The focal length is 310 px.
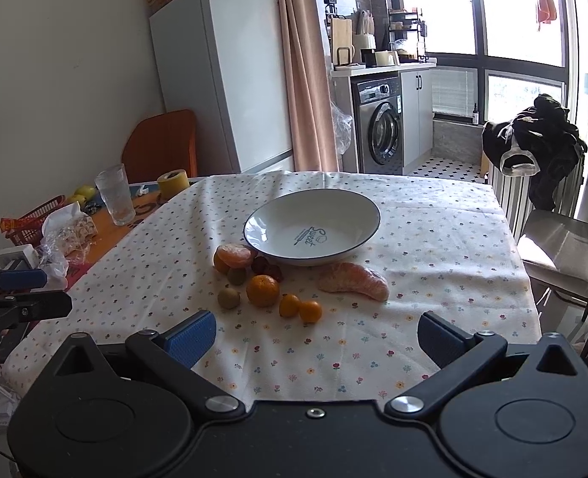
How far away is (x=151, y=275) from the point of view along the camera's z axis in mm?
479

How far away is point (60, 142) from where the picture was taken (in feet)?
3.614

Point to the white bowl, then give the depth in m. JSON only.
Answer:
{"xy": [312, 229], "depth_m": 0.515}

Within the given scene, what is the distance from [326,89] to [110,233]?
1.187 metres

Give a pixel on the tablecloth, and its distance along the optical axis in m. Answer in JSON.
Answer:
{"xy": [433, 229], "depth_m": 0.466}

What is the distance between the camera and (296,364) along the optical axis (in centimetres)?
30.6

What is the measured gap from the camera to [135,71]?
1.270 metres

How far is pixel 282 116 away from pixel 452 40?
2.065 metres

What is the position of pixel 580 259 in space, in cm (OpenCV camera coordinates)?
(91.5, 7.0, 69.8)

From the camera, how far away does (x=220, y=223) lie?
1.941ft

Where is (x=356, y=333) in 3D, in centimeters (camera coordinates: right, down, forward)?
(6.7, 10.3, 32.7)

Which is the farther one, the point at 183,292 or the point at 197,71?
the point at 197,71

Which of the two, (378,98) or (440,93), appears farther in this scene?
(440,93)

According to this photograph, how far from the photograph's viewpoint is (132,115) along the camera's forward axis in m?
1.347

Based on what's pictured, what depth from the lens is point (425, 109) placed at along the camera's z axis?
2.415 m

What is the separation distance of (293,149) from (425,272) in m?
1.207

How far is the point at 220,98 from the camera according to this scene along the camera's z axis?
1.146 m

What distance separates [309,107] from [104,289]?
48.00 inches

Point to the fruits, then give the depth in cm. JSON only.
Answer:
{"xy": [263, 290], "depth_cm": 37.2}

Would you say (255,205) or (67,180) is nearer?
(255,205)
